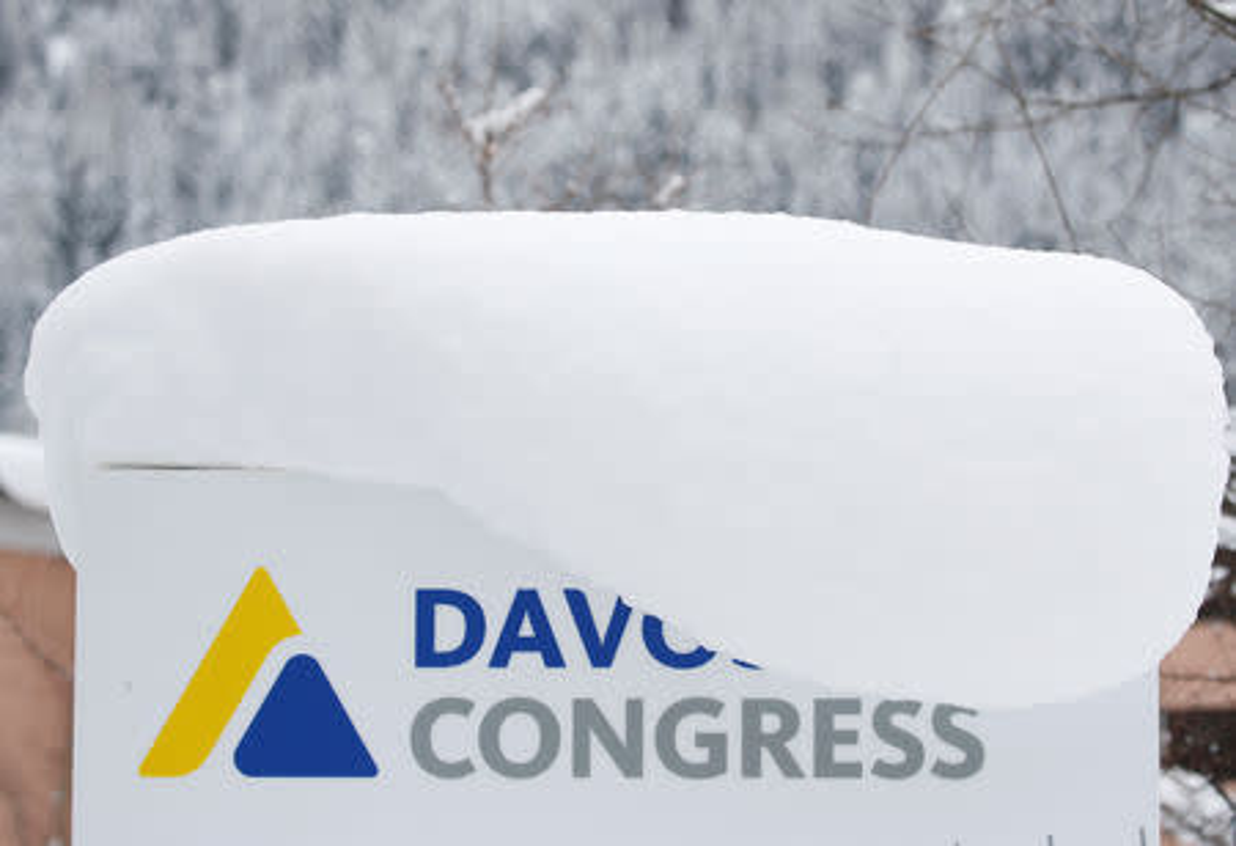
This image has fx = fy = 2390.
[request] What's the distance to the snow cap on sign at pixel (704, 421) from the camera position, in m?
[reply] 2.18 m.
[request] Not the pixel distance, the real one: how far is the surface at (567, 424) from the snow cap on sign at pixel (704, 421), in m?
[reply] 0.13 m.
[request] i need the depth for the surface at (418, 330)
(in m)
[reply] 2.21 m.
[request] Please report the distance between the lens and the surface at (861, 723). (in m)
[reply] 2.25 m.
[request] Tell me the distance from the viewpoint to the surface at (1100, 646). (in m)
[reply] 2.23 m.
